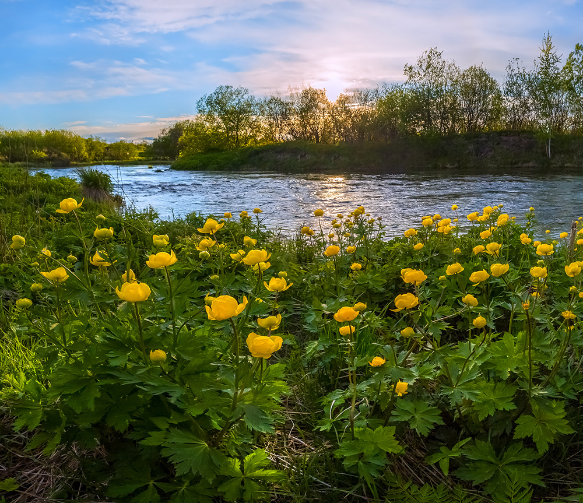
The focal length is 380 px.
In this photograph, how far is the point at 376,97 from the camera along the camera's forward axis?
28.0m

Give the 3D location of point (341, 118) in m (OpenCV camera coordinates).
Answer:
(3.87, -10.32, 29.25)

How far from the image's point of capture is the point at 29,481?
1336 millimetres

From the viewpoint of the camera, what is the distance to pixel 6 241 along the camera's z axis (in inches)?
136

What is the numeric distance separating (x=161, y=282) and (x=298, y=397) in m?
0.86

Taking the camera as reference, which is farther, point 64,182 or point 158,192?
point 158,192

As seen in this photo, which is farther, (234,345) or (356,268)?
(356,268)

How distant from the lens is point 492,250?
173 cm

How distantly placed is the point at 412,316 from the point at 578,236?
121 inches

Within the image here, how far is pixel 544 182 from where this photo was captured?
12422mm

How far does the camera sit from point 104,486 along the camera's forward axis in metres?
1.20

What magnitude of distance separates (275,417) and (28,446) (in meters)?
0.75

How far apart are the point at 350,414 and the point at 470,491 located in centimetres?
51

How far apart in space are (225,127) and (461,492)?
3755 cm

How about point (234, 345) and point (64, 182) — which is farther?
point (64, 182)

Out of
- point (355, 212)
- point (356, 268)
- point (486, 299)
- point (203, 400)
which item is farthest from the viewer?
point (355, 212)

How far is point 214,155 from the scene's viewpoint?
28.7 metres

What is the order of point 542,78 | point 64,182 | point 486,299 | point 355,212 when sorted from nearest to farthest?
point 486,299 → point 355,212 → point 64,182 → point 542,78

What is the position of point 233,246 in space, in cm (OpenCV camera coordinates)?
(-55, -5, 354)

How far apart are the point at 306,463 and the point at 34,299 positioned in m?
2.44

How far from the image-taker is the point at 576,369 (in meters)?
1.47

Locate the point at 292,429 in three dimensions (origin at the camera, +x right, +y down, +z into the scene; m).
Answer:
(0.00, 0.72, 1.53)

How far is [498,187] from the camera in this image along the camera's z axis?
11.2m
